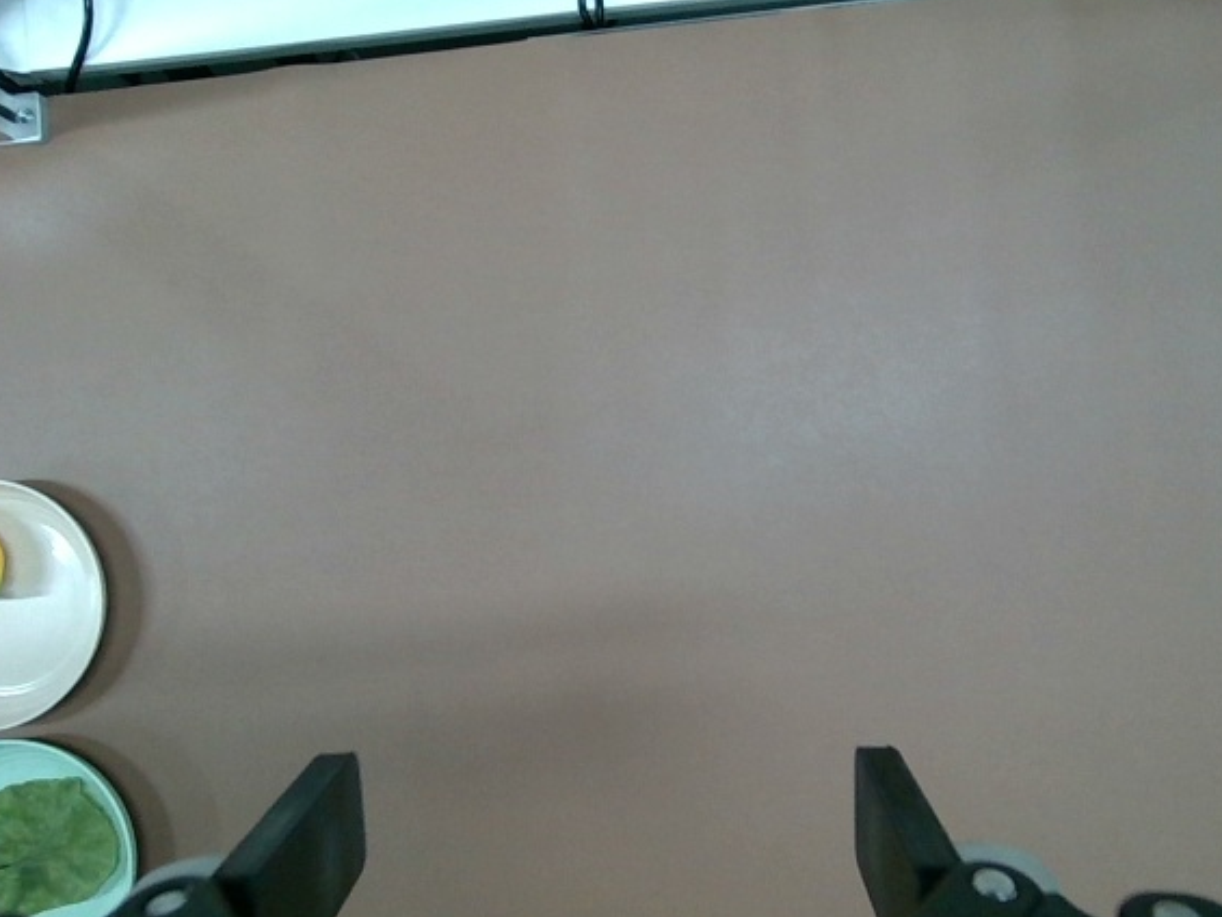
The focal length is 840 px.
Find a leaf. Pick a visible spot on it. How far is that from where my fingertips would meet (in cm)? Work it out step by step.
Where the fingertips would meet: pixel (611, 760), depth ≈ 16.4 cm
Leaf: pixel (52, 842), depth ≈ 65.4 cm
Ahead = object depth - fingertip depth = 65.4 - 16.4 = 49.0 cm
Right of the fingertips ≈ -47.3 cm
Down from the fingertips ≈ 24.6 cm
Straight-line distance = √(ahead² + right² + down²) = √(49.0² + (-47.3)² + 24.6²) = 72.4 cm
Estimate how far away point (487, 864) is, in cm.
65.2
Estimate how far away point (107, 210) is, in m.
0.689
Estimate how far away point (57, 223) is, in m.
0.691
